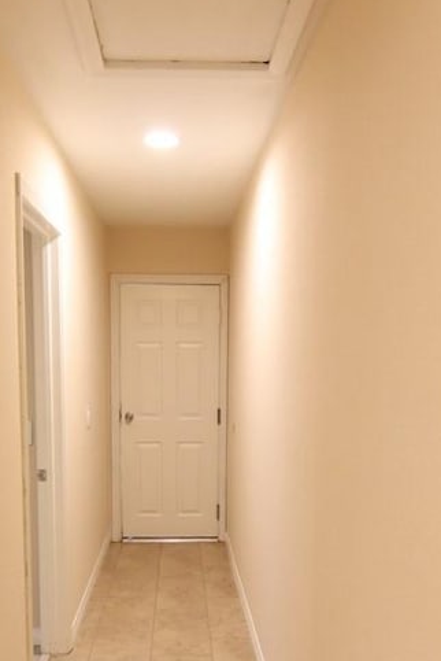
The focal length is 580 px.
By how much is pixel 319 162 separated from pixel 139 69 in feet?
2.43

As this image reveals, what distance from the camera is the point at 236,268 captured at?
4.07 m

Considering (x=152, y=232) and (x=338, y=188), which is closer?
(x=338, y=188)

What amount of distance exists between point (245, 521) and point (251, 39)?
2438mm

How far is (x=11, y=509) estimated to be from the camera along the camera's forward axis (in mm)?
1815

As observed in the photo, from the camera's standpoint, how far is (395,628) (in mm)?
1017

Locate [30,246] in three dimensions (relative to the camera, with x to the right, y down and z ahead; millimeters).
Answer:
(-888, -373, 2744)

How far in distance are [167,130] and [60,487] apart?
1.70 metres

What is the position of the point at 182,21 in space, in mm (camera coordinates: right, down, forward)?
(-114, -849, 1793)

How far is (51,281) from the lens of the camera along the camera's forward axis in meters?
2.73

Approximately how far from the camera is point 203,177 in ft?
11.0

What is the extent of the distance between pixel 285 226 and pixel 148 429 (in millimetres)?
2663

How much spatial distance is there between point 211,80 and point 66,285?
4.08 feet

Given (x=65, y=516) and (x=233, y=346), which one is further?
(x=233, y=346)

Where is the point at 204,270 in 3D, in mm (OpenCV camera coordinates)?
(-132, -420, 4559)

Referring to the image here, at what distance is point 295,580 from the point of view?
73.5 inches

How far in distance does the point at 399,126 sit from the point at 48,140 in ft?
5.99

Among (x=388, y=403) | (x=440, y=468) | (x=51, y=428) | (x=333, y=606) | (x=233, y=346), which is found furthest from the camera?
(x=233, y=346)

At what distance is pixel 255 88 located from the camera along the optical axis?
222 centimetres

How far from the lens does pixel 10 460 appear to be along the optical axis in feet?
5.99

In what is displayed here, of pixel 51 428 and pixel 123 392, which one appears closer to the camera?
pixel 51 428

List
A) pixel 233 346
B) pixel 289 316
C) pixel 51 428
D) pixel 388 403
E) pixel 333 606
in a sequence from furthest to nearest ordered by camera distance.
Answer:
1. pixel 233 346
2. pixel 51 428
3. pixel 289 316
4. pixel 333 606
5. pixel 388 403

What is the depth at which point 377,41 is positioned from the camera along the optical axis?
4.26 ft
